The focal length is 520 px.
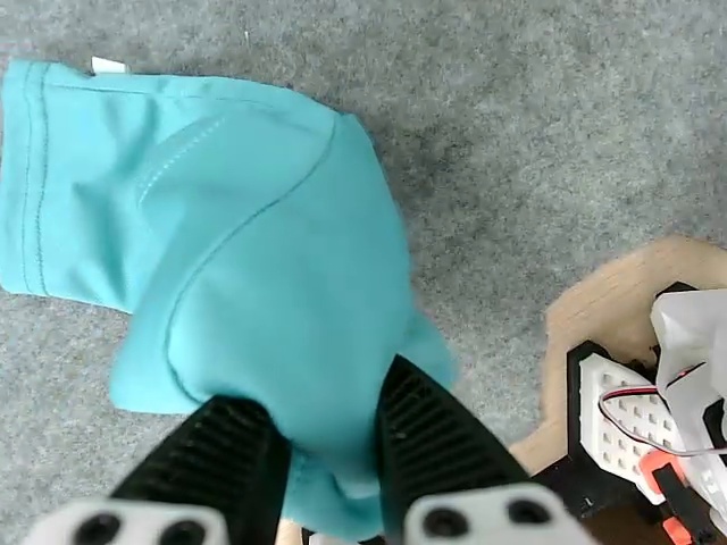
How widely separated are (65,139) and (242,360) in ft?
0.514

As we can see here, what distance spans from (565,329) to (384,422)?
0.195m

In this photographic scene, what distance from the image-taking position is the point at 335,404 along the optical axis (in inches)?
4.36

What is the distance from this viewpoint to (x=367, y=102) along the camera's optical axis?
9.80 inches

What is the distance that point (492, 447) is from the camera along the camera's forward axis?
91mm

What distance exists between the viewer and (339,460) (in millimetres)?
112

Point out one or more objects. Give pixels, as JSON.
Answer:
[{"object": "teal shirt", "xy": [239, 250]}]

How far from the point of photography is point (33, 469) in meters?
0.288

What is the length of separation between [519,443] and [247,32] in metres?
0.250

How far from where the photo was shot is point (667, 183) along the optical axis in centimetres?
25.2

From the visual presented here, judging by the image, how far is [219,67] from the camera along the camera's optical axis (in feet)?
0.809

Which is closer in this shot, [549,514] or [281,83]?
[549,514]

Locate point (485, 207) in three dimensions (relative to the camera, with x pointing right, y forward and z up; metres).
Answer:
(0.068, 0.256, 0.029)

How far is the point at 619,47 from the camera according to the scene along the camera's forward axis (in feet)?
0.797

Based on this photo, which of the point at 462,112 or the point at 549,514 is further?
the point at 462,112

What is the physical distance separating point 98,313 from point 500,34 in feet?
0.795

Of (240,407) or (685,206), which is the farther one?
(685,206)

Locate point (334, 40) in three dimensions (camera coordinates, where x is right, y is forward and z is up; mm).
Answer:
(-7, 244, 107)
